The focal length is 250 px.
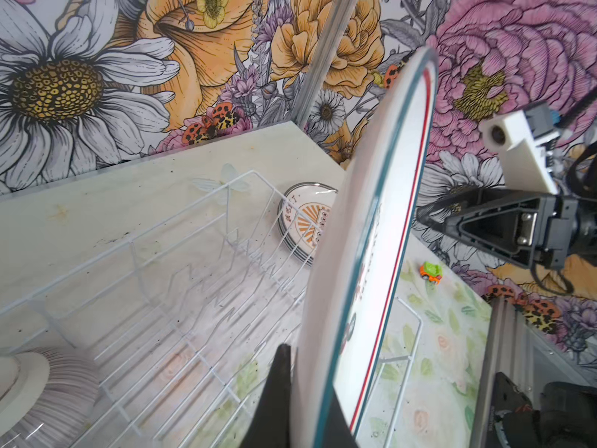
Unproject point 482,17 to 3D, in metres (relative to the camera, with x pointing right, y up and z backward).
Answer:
(0.349, 0.367, -0.465)

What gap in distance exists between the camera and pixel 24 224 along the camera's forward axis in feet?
1.134

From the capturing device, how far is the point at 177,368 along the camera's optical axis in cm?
31.8

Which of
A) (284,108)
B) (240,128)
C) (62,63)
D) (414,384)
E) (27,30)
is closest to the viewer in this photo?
(27,30)

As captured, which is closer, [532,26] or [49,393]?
[49,393]

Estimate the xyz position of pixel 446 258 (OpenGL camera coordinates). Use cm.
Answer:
(41.0, -8.9, -70.2)

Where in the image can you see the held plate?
[368, 251]

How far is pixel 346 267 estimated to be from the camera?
0.218 feet

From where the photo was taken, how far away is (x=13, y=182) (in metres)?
0.371

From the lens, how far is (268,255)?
0.460 meters

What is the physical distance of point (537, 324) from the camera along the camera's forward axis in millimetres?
625

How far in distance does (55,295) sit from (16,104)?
0.231 meters

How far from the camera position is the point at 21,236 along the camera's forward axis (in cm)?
33.6

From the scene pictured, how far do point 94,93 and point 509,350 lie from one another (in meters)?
0.890

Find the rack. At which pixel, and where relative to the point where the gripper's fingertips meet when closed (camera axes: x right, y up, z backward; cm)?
[143,271], offset (-22.4, -1.6, -27.2)

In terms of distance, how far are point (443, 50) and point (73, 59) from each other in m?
0.648

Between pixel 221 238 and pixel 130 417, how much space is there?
24.3 cm

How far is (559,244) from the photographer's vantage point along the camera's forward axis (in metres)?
0.228

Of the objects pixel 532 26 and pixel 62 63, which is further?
pixel 532 26

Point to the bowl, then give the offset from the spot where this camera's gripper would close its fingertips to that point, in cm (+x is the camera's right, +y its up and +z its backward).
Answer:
(8, 387), offset (-23.1, -7.4, -10.9)
